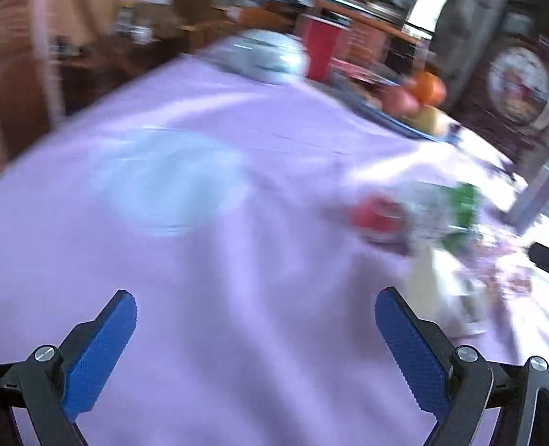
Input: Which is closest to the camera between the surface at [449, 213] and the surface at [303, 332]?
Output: the surface at [303, 332]
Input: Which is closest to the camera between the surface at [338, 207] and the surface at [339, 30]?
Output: the surface at [338, 207]
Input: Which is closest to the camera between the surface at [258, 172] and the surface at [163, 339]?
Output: the surface at [163, 339]
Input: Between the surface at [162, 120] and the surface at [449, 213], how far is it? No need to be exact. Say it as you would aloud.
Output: thirty-three centimetres
